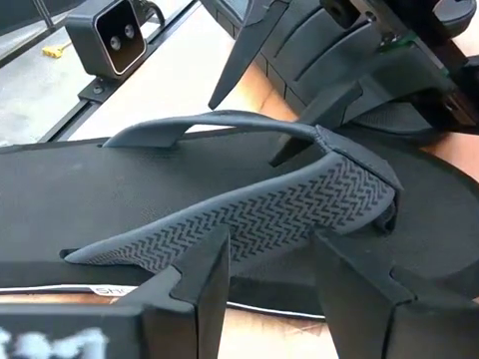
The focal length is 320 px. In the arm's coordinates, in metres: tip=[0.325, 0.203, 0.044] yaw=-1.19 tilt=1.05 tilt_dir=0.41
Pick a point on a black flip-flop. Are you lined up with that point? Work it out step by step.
Black flip-flop: pixel (216, 215)
Going straight down, the gripper lands at: (267, 262)
Error right in the picture: about -0.018 m
Error up in the picture: about 0.011 m
Picture right, in the arm's axes = (cos(yaw), sin(yaw)) = (cos(-1.19), sin(-1.19)) = (0.372, -0.928)
Picture up, in the arm's axes = (-sin(yaw), cos(yaw)) = (0.928, 0.372)
Move = error right * picture right + error up * picture up = -0.018 * (0.372, -0.928) + 0.011 * (0.928, 0.372) = (0.004, 0.021) m
Target = tip + move = (0.325, 0.203) + (0.004, 0.021) = (0.329, 0.224) m
Distance to move = sqrt(0.004^2 + 0.021^2) = 0.021 m
Lined up (within 0.02 m)? 0.021 >= 0.02, so no
